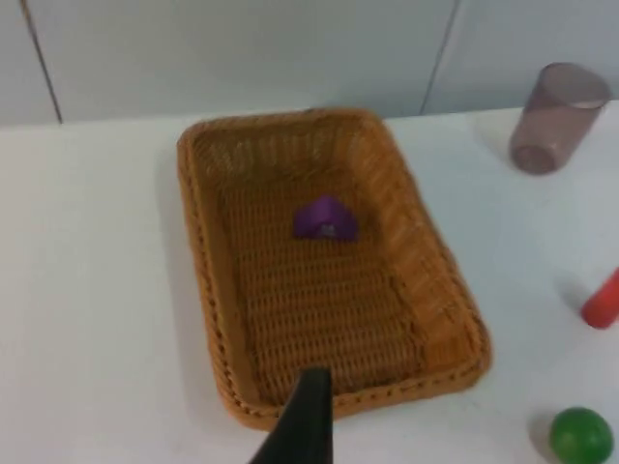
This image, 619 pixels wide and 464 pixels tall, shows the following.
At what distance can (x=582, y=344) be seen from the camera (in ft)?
1.72

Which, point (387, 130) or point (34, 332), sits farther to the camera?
point (387, 130)

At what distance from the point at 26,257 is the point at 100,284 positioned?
7.5cm

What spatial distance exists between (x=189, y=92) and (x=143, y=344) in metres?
0.30

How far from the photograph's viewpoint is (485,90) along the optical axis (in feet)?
2.42

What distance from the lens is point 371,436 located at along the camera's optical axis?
459 mm

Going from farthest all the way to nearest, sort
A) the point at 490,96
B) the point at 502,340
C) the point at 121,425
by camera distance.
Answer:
the point at 490,96 > the point at 502,340 > the point at 121,425

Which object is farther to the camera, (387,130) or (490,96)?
(490,96)

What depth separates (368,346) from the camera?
1.637 feet

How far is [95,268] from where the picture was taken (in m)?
0.54

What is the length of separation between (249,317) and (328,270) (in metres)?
0.09

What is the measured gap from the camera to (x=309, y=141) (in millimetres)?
601

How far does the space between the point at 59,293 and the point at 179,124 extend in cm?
24.2

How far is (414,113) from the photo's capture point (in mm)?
744

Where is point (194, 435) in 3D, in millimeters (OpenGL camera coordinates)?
(-89, -145, -450)

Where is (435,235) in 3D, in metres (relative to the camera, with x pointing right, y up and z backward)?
(0.104, 0.006, -0.505)

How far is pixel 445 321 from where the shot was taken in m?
0.48
